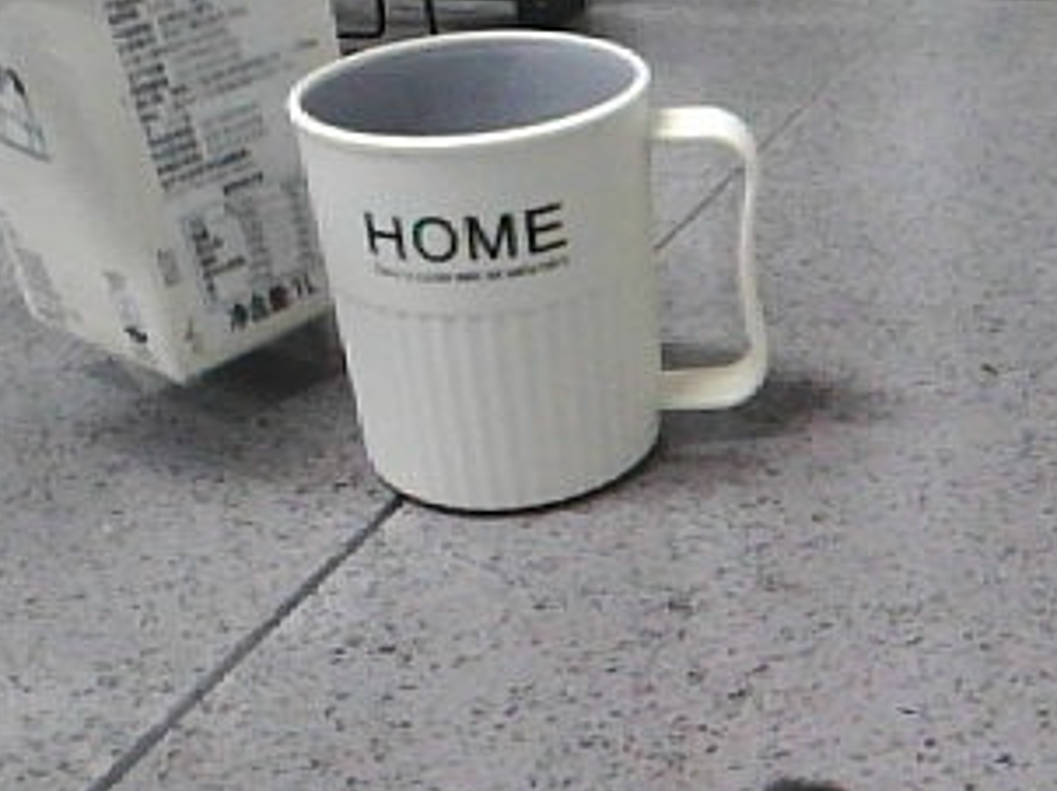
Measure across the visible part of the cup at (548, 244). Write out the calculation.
Physical span ≈ 11.4 cm
Endpoints: (502, 34), (602, 485)
Apparent span = sqrt((602 - 502)^2 + (485 - 34)^2) = 462 px
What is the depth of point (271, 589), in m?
0.394
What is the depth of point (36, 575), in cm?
40.4
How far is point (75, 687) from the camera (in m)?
0.366
